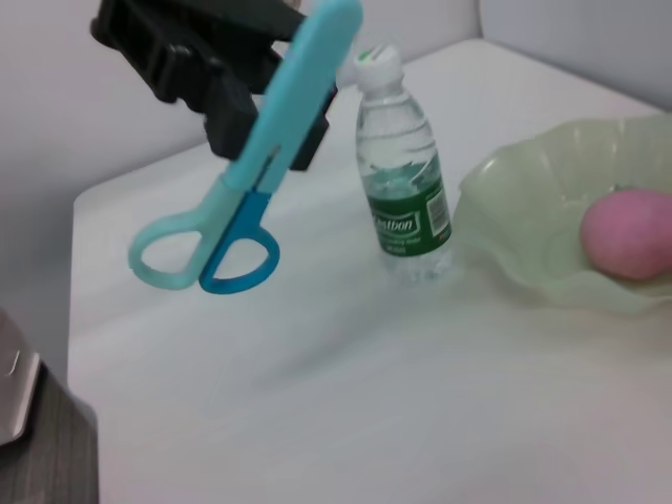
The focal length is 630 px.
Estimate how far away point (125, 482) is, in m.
0.420
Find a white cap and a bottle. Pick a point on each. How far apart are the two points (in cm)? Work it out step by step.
White cap: at (379, 68), depth: about 41.7 cm
Bottle: at (397, 156), depth: about 44.7 cm
Offset in the image plane: about 5.5 cm
Depth offset = 44.7 - 41.7 = 3.0 cm
Total distance = sqrt(offset in the image plane^2 + depth offset^2) = sqrt(5.5^2 + 3.0^2) = 6.3 cm
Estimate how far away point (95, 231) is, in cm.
72.6
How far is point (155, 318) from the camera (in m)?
0.560
